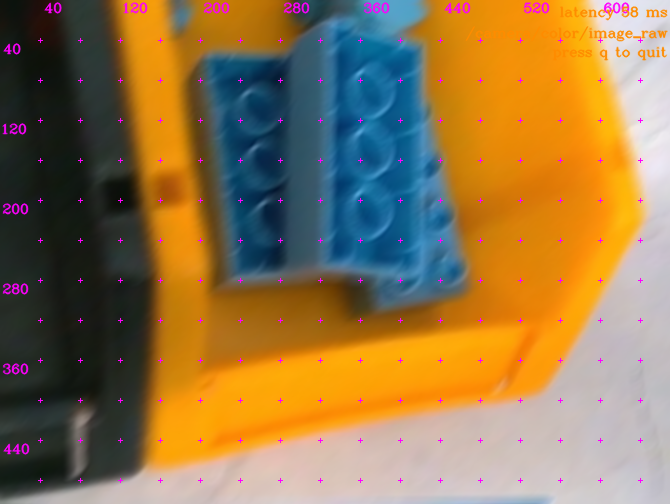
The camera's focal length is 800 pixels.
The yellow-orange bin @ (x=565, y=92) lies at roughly 214 mm from the camera.
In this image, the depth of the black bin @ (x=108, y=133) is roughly 151 mm.
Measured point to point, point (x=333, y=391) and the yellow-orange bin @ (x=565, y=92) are 96 mm apart.
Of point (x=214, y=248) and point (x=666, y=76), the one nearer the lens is point (x=214, y=248).
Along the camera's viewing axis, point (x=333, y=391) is 199 mm out.
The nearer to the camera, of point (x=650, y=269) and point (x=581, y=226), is point (x=581, y=226).
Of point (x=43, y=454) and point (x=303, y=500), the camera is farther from point (x=303, y=500).
